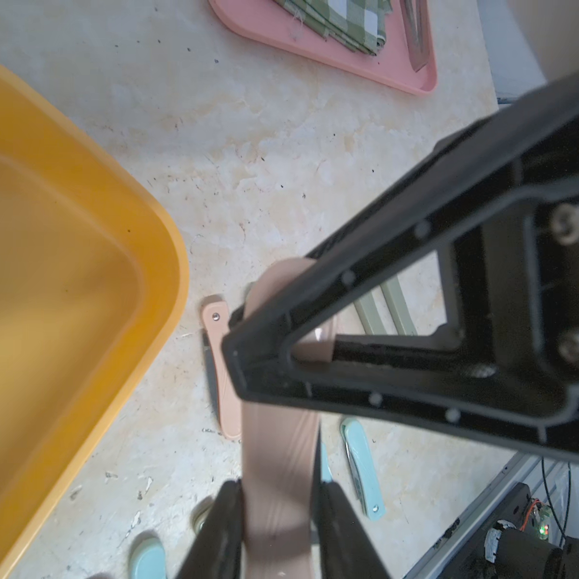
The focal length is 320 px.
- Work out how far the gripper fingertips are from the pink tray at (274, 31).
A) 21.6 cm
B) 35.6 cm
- B
